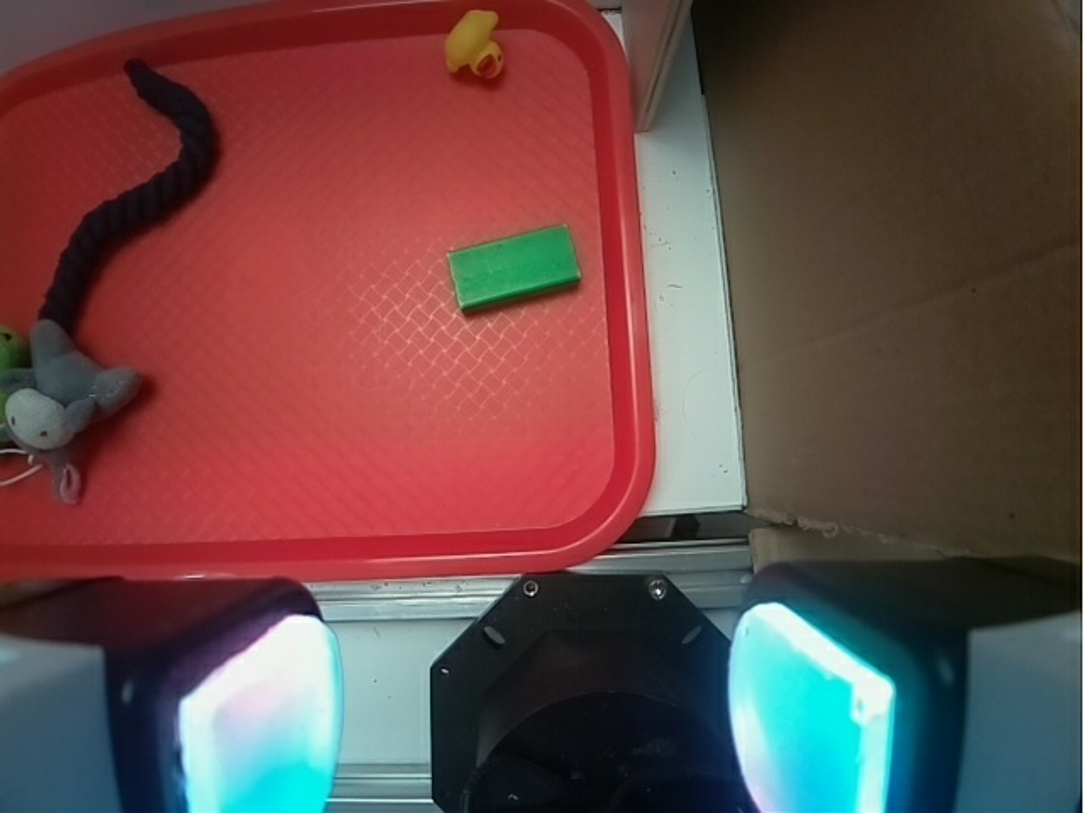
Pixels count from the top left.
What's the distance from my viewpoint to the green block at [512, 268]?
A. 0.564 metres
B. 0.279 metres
B

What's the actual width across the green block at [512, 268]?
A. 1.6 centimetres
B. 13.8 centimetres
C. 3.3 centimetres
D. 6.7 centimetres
C

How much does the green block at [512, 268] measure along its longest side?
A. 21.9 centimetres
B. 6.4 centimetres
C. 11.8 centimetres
B

